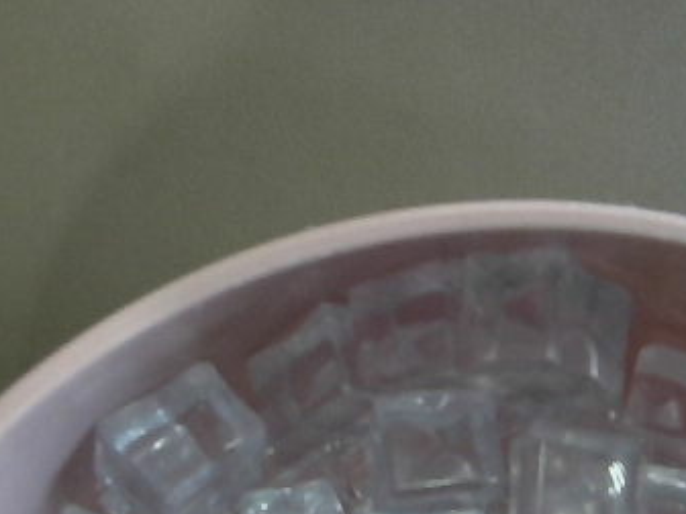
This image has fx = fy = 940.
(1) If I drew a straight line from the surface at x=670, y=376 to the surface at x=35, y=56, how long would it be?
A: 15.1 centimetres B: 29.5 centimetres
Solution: A: 15.1 centimetres
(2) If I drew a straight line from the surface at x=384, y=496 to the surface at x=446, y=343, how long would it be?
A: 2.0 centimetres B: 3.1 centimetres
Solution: B: 3.1 centimetres
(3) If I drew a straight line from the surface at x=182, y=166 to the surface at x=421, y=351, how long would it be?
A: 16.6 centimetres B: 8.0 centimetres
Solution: B: 8.0 centimetres
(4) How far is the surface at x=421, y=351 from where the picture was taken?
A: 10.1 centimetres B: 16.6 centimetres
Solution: B: 16.6 centimetres
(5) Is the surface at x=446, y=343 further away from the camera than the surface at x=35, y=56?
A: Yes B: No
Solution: B: No
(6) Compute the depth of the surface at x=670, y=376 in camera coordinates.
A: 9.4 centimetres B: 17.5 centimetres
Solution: B: 17.5 centimetres
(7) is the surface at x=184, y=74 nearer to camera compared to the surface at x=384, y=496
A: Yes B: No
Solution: B: No
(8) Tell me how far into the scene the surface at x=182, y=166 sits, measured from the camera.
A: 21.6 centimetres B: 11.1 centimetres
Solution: A: 21.6 centimetres
